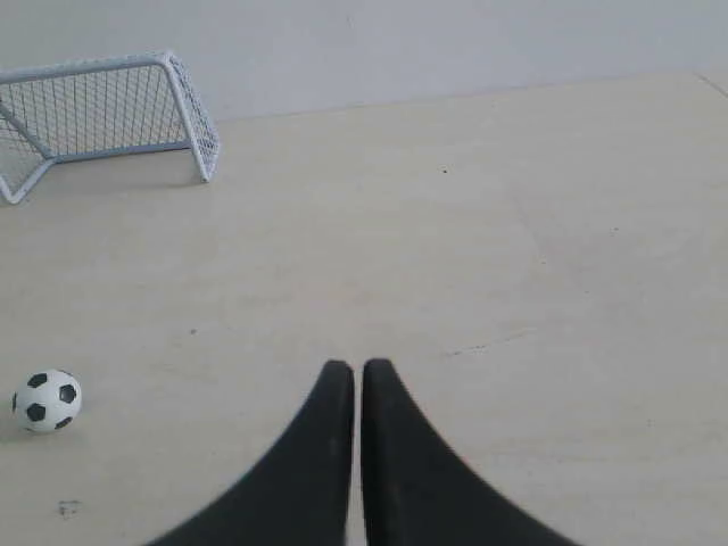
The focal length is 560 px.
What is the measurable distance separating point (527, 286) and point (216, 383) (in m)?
0.213

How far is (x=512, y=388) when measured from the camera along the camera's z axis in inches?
12.44

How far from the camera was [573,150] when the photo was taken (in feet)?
1.718

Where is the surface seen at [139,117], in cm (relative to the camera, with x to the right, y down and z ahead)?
(-25.4, -15.1, 64.3)

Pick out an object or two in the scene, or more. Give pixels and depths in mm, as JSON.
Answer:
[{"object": "goal", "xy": [104, 114], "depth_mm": 639}, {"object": "soccer ball", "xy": [46, 400], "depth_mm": 313}]

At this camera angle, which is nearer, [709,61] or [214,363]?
[214,363]

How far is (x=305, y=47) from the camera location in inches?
24.68

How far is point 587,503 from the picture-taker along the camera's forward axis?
26.0cm

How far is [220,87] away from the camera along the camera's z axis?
0.656 metres

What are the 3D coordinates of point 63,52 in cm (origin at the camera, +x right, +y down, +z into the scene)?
(-33.5, -22.1, 63.4)

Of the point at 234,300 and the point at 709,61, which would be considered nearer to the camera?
the point at 234,300

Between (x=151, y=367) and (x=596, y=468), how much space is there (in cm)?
26.6

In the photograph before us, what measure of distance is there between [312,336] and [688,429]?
0.711 ft

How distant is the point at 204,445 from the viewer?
0.311 m

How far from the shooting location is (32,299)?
0.437 metres

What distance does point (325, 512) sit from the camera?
6.5cm

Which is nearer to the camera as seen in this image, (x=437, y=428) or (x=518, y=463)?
(x=518, y=463)

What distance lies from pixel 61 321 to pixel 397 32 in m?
0.438
